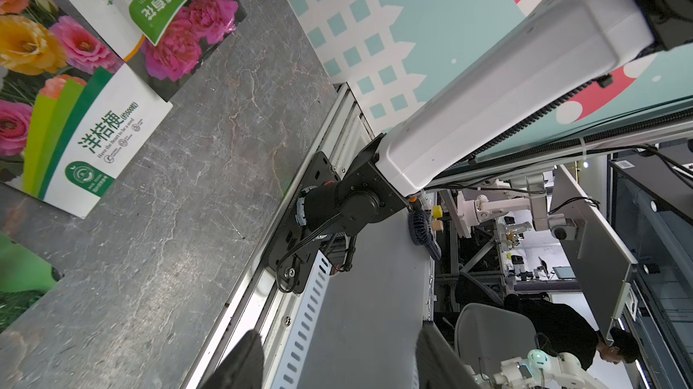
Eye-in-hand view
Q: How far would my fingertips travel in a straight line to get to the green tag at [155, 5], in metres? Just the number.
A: 0.308
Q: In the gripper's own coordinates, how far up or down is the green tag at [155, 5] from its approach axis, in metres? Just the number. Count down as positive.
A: -0.121
